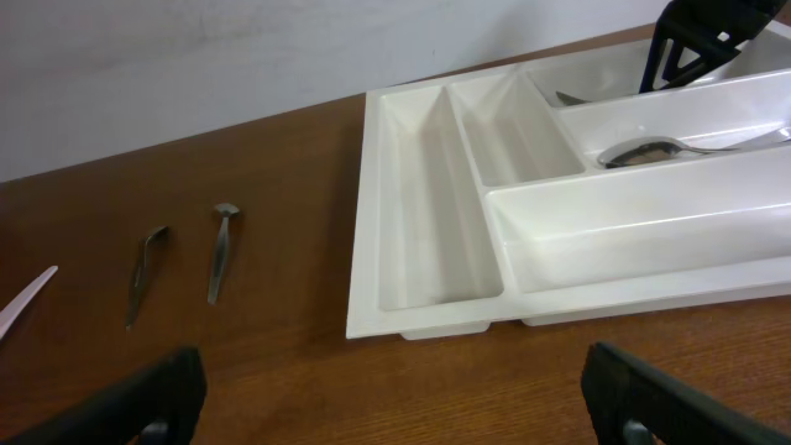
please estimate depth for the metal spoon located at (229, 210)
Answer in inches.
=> 16.1
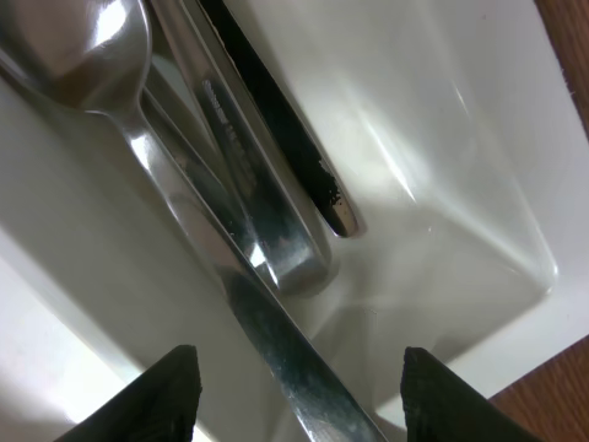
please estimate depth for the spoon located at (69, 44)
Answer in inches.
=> 3.6
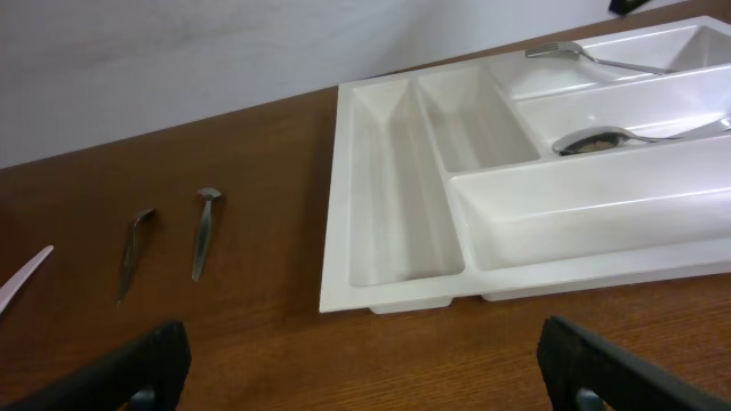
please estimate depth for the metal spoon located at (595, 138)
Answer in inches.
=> 14.2
